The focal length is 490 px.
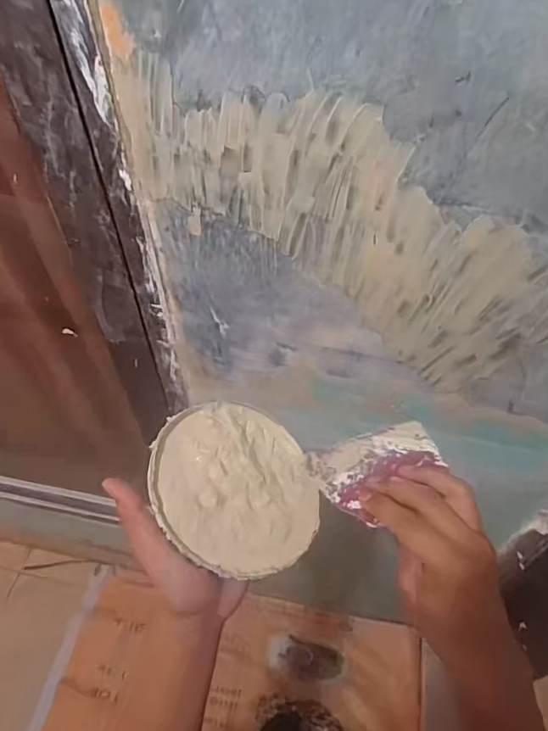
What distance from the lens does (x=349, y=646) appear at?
1357 millimetres

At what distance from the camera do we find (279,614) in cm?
142.3

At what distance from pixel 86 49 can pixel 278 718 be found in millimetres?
1476

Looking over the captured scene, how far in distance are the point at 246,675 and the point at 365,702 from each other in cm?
31.9

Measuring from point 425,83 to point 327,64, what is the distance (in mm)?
74

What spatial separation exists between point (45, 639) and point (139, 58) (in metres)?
1.512

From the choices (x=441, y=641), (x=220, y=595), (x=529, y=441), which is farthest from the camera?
(x=529, y=441)

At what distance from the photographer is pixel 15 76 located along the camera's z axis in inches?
17.11

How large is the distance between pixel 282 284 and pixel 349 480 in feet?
0.761

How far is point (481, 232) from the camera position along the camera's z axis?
445mm

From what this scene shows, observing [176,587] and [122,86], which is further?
[122,86]

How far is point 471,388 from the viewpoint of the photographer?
601 millimetres

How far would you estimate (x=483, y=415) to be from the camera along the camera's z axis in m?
0.634

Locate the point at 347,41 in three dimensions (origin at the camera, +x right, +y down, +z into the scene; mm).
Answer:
(53, -234, 355)

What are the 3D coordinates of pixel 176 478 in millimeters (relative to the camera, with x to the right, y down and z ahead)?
(-77, 89, 387)

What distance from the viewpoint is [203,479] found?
39.6cm

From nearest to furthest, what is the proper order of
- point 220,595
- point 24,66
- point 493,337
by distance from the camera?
point 220,595 < point 24,66 < point 493,337

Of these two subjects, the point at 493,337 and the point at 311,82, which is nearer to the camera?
the point at 311,82

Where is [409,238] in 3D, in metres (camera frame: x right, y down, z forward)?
(0.128, -0.120, 0.466)

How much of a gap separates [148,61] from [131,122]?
5.6 cm

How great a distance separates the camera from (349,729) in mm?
1251

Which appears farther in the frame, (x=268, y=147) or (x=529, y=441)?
(x=529, y=441)

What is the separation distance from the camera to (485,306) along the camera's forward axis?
1.665ft
